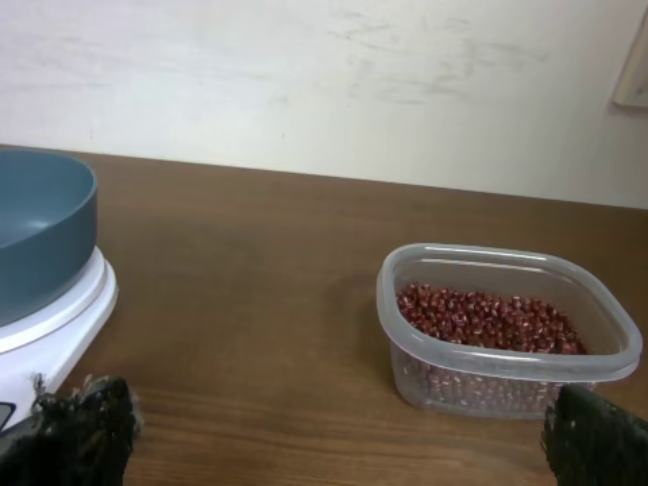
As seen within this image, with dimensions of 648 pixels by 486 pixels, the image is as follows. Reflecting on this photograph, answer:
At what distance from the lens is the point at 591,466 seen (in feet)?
0.26

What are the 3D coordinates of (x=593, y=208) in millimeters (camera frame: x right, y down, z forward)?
(383, -49, 600)

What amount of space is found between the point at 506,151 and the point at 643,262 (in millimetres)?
215

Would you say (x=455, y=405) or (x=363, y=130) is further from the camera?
(x=363, y=130)

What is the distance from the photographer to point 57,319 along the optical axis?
29.4cm

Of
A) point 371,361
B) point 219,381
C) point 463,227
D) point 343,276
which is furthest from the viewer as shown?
point 463,227

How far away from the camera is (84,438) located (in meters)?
0.08

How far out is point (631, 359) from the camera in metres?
0.24

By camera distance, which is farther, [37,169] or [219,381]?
[37,169]

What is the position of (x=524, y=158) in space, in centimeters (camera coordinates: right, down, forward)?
(27.7, -11.6, 58.9)

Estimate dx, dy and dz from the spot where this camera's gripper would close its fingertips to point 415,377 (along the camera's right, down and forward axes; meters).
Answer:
(0.054, 0.051, 0.182)

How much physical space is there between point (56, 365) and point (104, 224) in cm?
22.0

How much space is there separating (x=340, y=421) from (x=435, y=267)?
0.429ft

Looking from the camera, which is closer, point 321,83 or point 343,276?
point 343,276

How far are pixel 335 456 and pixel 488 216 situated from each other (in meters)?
0.39

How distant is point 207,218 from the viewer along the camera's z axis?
496mm

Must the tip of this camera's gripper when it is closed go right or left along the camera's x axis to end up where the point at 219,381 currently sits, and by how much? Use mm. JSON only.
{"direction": "left", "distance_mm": 76}

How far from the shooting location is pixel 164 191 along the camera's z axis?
21.40 inches

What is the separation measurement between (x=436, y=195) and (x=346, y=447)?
0.41 m

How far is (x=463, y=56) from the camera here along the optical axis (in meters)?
0.53

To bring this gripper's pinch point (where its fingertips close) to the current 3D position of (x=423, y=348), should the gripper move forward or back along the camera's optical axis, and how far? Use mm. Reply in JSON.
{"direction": "forward", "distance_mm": 149}

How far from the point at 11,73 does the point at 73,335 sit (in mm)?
463

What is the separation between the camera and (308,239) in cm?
47.2

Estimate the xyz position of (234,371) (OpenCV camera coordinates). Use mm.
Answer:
(-63, 91, 312)

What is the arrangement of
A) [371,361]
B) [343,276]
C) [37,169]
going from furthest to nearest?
1. [343,276]
2. [37,169]
3. [371,361]

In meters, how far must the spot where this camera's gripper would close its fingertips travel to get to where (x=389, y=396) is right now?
0.22

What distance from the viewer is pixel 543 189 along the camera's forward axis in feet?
2.00
